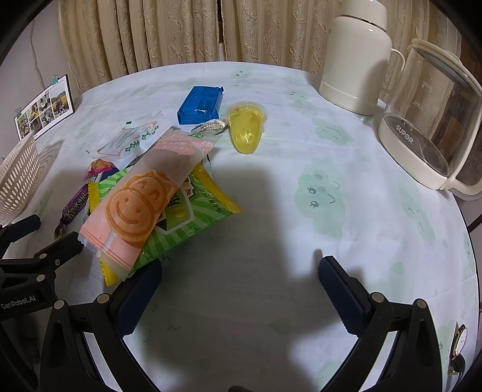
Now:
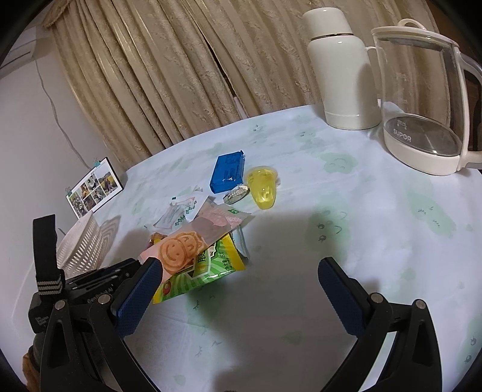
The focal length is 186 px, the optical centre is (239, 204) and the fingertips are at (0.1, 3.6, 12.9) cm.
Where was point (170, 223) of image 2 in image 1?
[118, 149]
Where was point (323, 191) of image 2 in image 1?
[314, 153]
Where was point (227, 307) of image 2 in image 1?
[188, 275]
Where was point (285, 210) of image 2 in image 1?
[270, 161]
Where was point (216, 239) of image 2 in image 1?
[187, 173]
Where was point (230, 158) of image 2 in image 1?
[208, 90]
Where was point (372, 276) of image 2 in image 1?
[367, 260]
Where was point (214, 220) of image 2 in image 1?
[177, 149]
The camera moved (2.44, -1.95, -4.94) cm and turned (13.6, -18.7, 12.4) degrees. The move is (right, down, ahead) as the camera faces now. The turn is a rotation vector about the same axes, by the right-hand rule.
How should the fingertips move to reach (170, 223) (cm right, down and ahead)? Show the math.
In image 1: (118, 149)
Lens distortion: too large to triangulate
Depth ≈ 23.7 cm
Right of the camera ≈ -9.4 cm
Down from the camera ≈ 2.6 cm
Offset = (right, down, depth) - fingertips = (-9.4, 2.6, 23.7) - (0.1, 3.6, 12.9) = (-9.5, -1.0, 10.8) cm
If I closed now, would that point be between the fingertips? no
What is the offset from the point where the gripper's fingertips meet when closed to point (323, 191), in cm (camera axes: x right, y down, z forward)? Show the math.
In image 1: (314, 153)
Lens distortion: small
Without the rotation = (314, 153) rotated by (-13.6, 18.7, -12.4) degrees = (381, 169)
Shift in x = 381 - 323 = 58 px
Pixels from centre = 381 - 239 = 142 px
Depth = (focal length · move right - pixels from centre · move ahead) / shift = (186 · 2.44 - 142 · (-4.94)) / 58 = (453.84 - (-701.48)) / 58 = 1155.32 / 58 = 19.9 cm
Right of the camera ≈ 9.7 cm
Down from the camera ≈ -1.6 cm
Offset = (right, down, depth) - fingertips = (9.7, -1.6, 19.9) - (0.1, 3.6, 12.9) = (9.6, -5.2, 7.0) cm
If I closed now, would that point be between the fingertips? no
